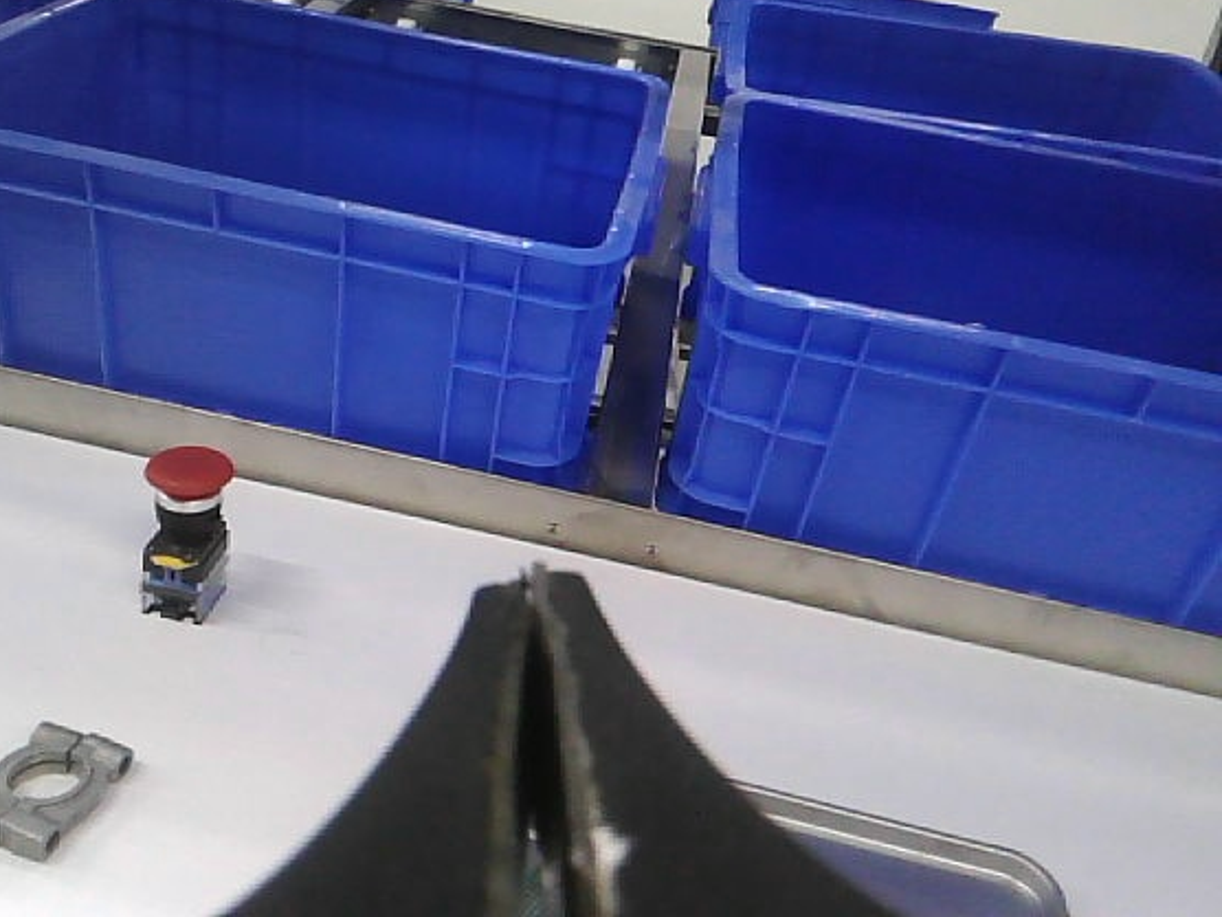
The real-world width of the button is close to 3.3 cm.
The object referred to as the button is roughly 8.1 cm long.
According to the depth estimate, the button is 49.4 cm from the camera.
